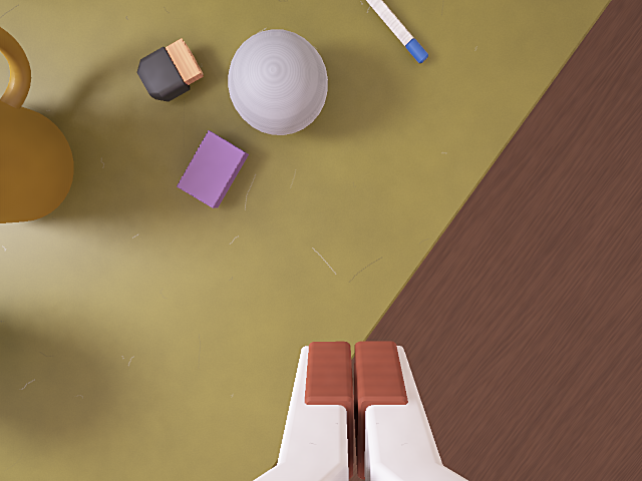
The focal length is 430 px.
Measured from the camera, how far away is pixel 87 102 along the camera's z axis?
274 millimetres

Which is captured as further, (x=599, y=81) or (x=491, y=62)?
(x=599, y=81)

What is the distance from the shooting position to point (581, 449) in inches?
41.96

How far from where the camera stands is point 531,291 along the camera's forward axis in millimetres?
1027

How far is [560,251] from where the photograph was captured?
101.8cm

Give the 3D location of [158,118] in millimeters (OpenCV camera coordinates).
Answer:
(-104, -78, 276)

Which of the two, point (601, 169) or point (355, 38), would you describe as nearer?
point (355, 38)

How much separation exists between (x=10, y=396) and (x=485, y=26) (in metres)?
0.398

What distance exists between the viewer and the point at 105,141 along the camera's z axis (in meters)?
0.277

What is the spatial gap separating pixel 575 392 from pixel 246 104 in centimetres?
114.6

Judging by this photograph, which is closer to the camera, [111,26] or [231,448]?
[111,26]

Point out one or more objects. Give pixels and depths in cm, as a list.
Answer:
- block [212,169]: 26.5 cm
- ball [278,82]: 22.0 cm
- plug [169,71]: 25.7 cm

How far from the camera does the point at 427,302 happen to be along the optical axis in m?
1.027

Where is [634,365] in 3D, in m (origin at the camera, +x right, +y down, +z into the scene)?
(0.764, 0.304, 1.046)

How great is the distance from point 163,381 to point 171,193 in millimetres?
127

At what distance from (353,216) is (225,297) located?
0.101 meters

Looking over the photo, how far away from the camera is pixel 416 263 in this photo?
0.286 m

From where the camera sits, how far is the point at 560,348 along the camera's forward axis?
3.414 ft
